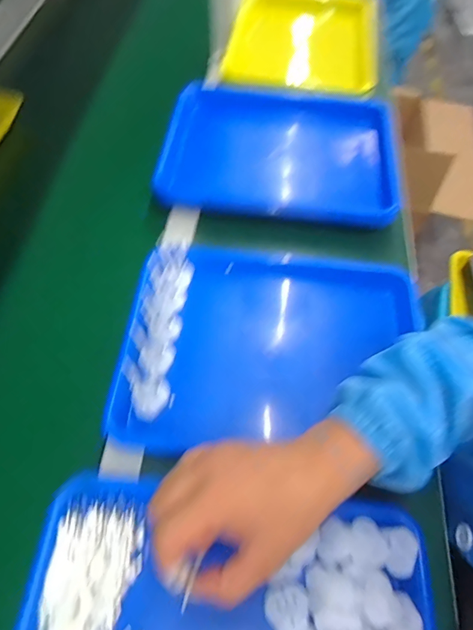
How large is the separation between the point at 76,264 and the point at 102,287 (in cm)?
6.5

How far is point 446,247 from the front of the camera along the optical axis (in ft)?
4.995

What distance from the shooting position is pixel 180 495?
11.38 inches

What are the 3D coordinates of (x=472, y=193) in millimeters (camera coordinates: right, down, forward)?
(720, -370, 1245)

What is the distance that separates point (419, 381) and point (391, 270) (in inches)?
8.62

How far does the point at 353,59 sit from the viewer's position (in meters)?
0.788

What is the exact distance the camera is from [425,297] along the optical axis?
85.1 cm

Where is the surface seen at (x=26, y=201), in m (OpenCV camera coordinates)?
(-0.372, -0.201, 0.723)

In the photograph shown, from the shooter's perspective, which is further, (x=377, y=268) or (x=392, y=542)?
(x=377, y=268)

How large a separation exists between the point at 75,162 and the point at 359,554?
74.5 centimetres

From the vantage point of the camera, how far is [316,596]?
34.5cm

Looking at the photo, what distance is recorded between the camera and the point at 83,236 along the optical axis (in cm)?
78.8

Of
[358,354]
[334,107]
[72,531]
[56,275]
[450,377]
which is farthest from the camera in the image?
[56,275]

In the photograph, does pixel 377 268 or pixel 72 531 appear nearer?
pixel 72 531

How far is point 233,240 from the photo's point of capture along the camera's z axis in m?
0.609

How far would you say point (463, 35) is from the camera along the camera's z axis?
6.933 ft

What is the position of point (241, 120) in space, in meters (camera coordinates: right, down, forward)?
(0.007, -0.312, 0.654)

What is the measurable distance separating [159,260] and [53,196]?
40.3cm

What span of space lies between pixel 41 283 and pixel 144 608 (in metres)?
0.580

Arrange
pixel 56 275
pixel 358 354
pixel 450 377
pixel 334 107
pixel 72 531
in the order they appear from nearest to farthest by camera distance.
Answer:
pixel 450 377, pixel 72 531, pixel 358 354, pixel 334 107, pixel 56 275

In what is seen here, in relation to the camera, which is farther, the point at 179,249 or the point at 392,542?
the point at 179,249

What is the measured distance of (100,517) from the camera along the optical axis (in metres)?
0.368

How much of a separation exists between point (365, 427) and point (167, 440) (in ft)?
0.688
